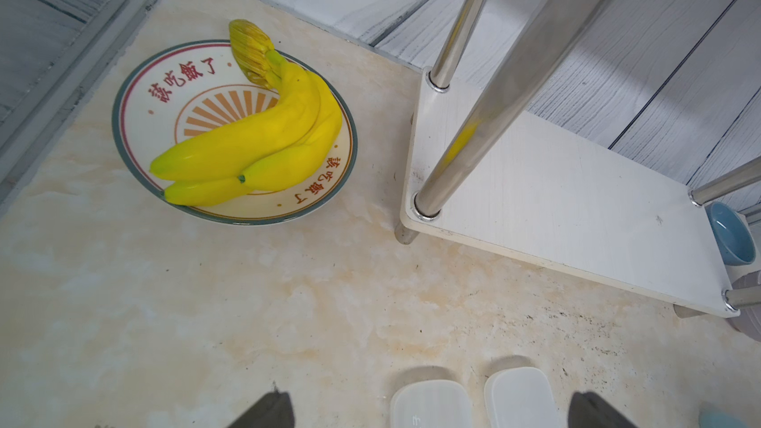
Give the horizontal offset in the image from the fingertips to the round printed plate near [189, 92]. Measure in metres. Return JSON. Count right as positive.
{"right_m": -0.222}
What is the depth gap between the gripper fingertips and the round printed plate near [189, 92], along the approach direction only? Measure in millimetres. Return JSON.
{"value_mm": 249}
